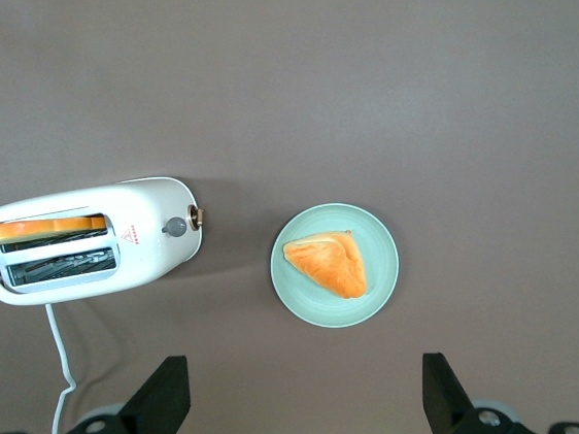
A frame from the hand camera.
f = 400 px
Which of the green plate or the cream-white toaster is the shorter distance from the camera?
The cream-white toaster is nearer.
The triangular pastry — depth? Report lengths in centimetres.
Roughly 59.9 centimeters.
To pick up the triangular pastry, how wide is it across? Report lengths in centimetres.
Somewhere near 9.5 centimeters.
